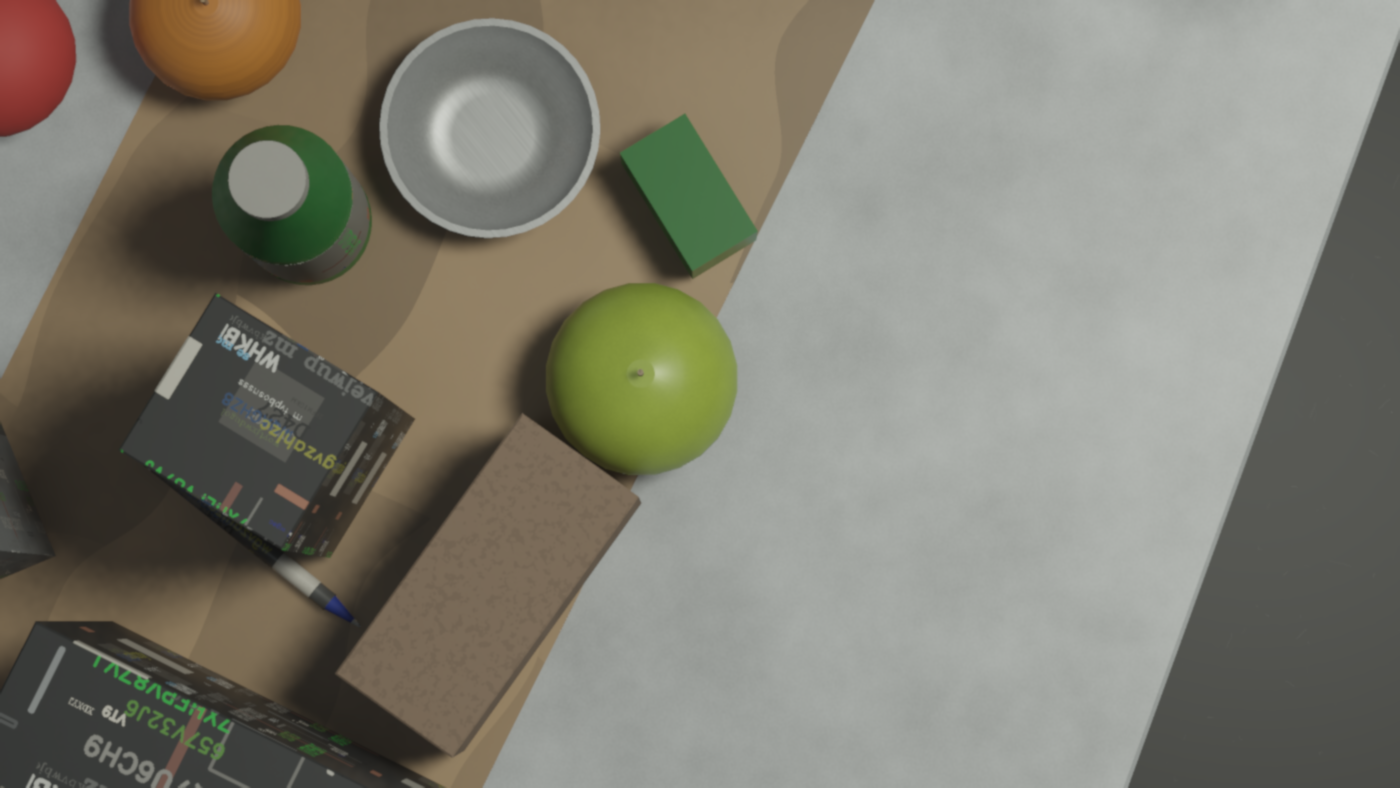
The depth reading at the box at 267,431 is 150 centimetres.
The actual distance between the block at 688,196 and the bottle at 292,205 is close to 20 centimetres.
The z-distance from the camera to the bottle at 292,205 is 154 centimetres.
